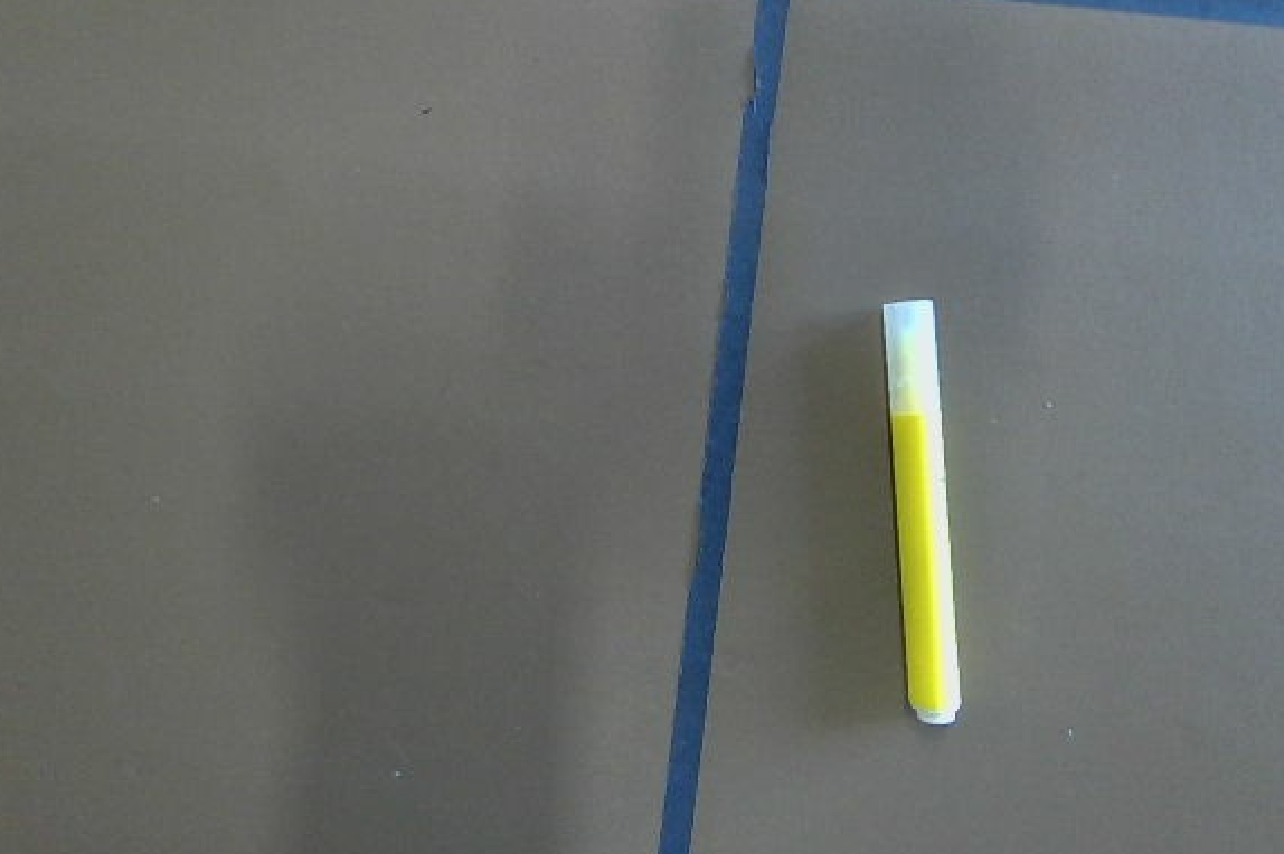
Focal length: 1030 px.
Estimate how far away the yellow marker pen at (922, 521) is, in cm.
32.6
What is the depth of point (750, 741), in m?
0.337
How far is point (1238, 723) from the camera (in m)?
0.329
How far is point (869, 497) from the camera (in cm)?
33.6
